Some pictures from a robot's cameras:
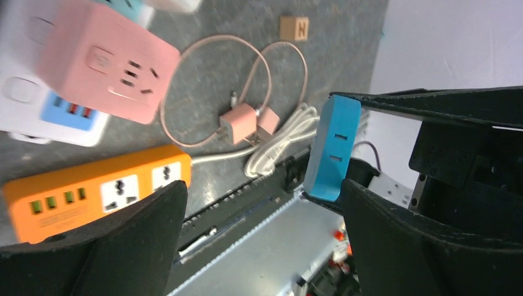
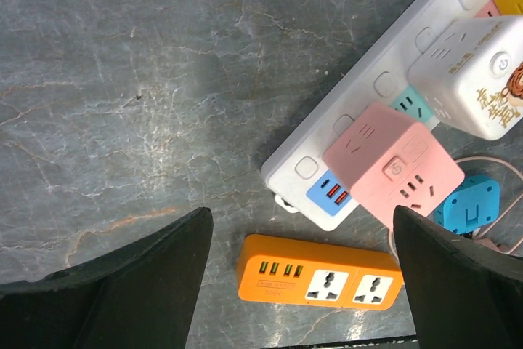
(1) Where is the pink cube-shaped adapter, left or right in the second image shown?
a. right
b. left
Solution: a
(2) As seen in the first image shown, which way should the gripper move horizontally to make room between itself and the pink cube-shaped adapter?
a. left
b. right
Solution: b
